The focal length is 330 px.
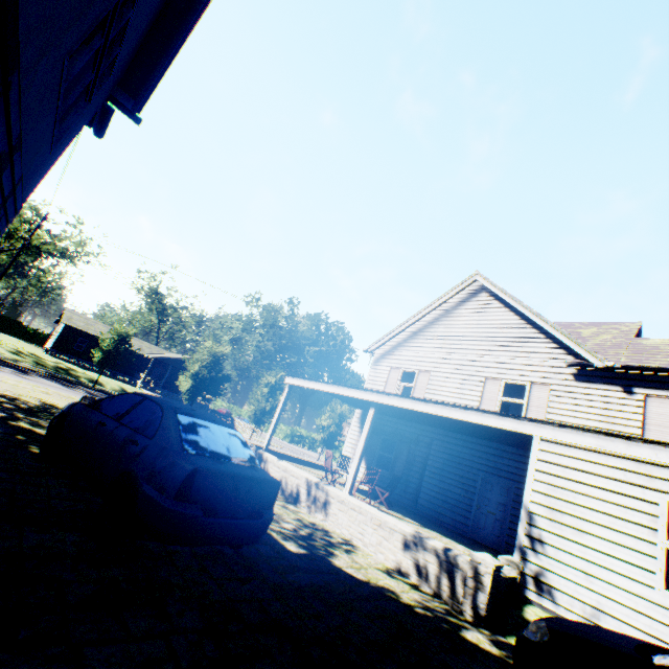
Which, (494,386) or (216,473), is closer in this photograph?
(216,473)

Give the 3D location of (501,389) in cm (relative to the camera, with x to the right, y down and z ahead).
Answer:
(676, 222, 1355)

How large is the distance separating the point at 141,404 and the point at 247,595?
123 inches

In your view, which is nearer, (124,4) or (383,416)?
(124,4)

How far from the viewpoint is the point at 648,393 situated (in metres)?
10.5

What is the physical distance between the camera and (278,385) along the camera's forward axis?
1205 inches

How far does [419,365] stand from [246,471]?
44.0 ft

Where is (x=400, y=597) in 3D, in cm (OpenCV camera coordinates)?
(109, 433, 551)

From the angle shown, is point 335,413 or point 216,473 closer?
point 216,473

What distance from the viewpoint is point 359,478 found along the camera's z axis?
1612cm

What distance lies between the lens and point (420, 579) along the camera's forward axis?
6.47m

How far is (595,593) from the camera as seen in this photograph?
5.95 m

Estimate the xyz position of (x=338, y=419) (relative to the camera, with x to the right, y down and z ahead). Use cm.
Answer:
(38, 876, 3441)

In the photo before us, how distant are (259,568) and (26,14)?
6.26 meters

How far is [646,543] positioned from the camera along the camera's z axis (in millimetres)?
5816

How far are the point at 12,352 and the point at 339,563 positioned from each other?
3907 centimetres

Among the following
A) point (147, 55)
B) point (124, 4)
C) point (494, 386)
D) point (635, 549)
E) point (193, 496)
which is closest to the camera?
point (193, 496)

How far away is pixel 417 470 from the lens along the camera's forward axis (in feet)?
47.1

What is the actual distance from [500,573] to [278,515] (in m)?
4.56

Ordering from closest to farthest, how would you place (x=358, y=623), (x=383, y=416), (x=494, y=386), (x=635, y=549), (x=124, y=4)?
(x=358, y=623) < (x=124, y=4) < (x=635, y=549) < (x=494, y=386) < (x=383, y=416)

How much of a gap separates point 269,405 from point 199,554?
2480 centimetres

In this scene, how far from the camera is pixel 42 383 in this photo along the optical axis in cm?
2177

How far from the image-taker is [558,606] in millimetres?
6172
